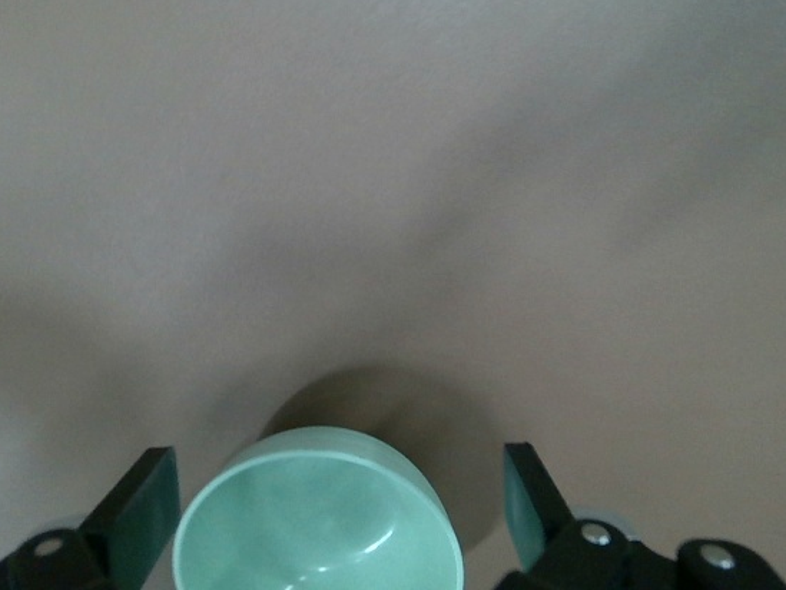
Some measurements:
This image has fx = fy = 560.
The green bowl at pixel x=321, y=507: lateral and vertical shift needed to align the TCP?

The horizontal and vertical correction to target the green bowl is 1.9 cm to the left and 9.2 cm down.

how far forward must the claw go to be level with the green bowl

The approach-axis offset between the TCP and the green bowl is 11.9 cm.

